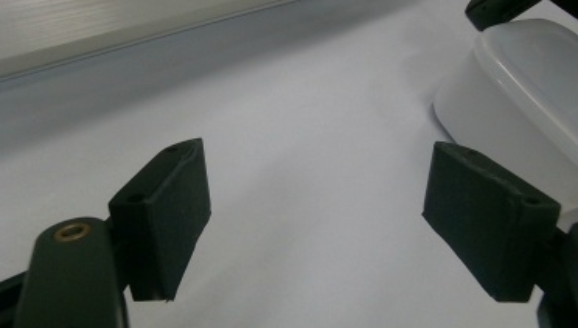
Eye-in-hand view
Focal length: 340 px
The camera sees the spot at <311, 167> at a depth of twenty centimetres.
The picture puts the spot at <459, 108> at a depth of twenty-three centimetres.
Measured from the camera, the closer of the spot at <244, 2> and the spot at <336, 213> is the spot at <336, 213>.
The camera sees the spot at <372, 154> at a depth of twenty-two centimetres.
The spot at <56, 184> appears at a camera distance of sixteen centimetres.
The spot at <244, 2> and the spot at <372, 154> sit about fifteen centimetres from each other.
